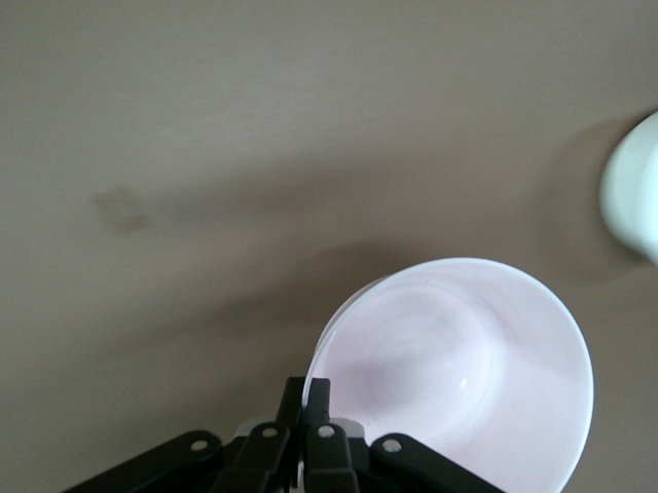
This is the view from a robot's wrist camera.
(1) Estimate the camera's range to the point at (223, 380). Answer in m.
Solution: 0.279 m
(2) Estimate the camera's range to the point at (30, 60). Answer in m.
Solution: 0.217 m
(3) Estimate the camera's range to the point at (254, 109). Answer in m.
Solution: 0.238 m
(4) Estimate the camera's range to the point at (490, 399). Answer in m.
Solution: 0.183 m
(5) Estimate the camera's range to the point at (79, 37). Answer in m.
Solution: 0.217 m
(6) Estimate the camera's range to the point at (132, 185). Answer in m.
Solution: 0.239 m
